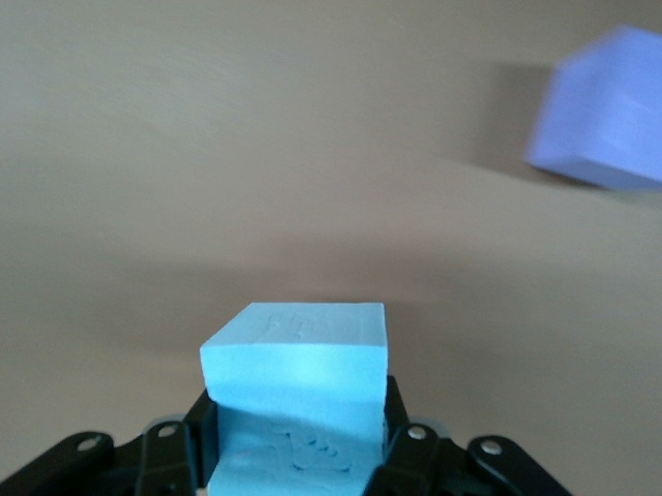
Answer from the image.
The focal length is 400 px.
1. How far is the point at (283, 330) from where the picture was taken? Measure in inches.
5.5 inches from the camera.
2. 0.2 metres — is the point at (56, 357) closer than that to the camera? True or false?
false
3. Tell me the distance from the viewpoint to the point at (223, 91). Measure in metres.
0.246 metres or so.
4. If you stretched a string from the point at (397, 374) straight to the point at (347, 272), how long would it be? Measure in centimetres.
I get 8.0 centimetres.
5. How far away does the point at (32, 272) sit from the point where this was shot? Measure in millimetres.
It's about 267 millimetres away.
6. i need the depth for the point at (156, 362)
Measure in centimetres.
The camera is 27.6 centimetres from the point at (156, 362).
